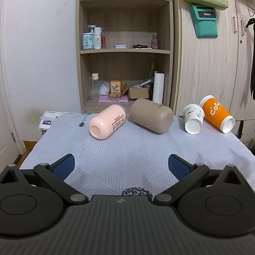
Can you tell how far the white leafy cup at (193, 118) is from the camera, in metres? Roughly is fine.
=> 0.37 metres
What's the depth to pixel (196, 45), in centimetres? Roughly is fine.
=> 57 centimetres
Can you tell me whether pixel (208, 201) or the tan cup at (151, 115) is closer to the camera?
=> Pixel (208, 201)
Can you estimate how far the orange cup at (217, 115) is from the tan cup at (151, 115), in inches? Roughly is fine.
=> 9 inches
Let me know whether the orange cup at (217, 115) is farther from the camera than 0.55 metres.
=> No
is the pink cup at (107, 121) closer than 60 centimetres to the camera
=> Yes
